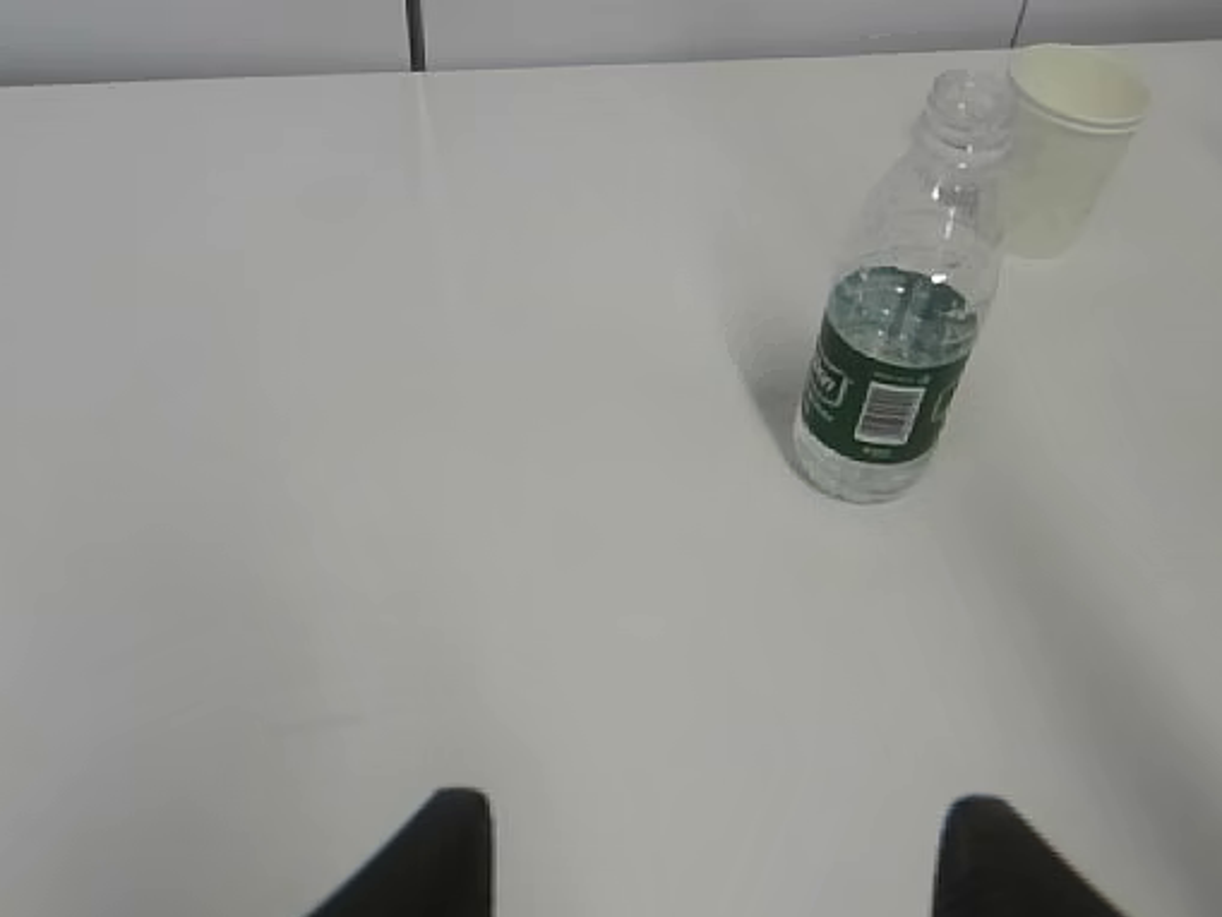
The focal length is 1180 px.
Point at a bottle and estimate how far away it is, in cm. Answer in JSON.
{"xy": [915, 282], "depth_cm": 38.9}
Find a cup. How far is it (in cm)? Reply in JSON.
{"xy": [1081, 102], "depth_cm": 56.3}
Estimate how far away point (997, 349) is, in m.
0.54
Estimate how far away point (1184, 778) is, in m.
0.39
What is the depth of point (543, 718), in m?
0.39
